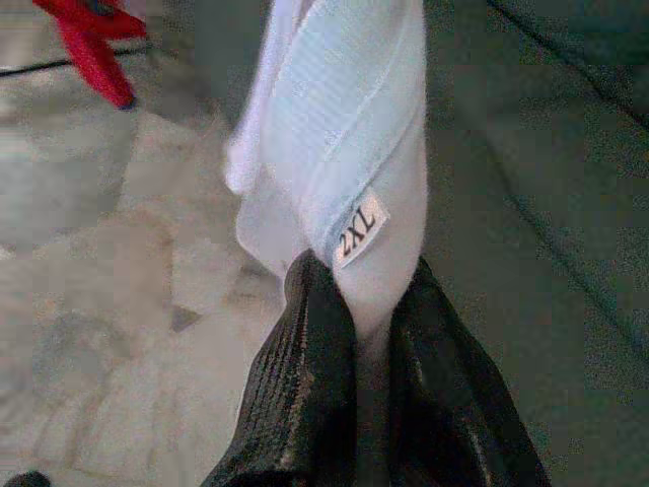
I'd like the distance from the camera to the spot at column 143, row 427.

25.3 inches.

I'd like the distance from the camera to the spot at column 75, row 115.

38.1 inches.

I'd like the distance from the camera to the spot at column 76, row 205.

33.8 inches.

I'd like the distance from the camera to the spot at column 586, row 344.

13.4 inches.

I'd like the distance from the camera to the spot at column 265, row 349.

2.5 inches.

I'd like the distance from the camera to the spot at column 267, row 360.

2.4 inches.

